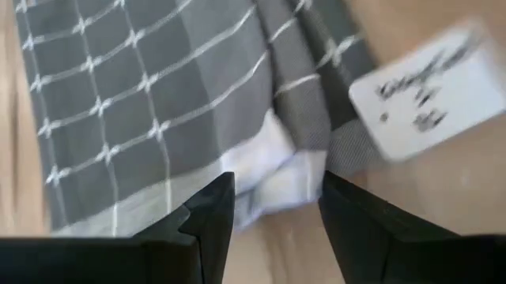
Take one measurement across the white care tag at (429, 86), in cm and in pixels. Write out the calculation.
Physical size ~ 3.9 cm
Opposite edges: (411, 52), (456, 134)
Size in the image = sqrt((456 - 411)**2 + (134 - 52)**2) = 94 px
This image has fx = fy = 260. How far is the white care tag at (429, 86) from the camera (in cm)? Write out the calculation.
Distance from the camera = focal length * physical size / size in the image = 260 * 3.9 / 94 = 10.8 cm
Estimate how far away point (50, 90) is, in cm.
18.3
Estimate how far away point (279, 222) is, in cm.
12.3
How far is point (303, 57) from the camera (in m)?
0.12
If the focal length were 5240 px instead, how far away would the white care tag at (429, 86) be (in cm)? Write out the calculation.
Distance from the camera = focal length * physical size / size in the image = 5240 * 3.9 / 94 = 217.4 cm
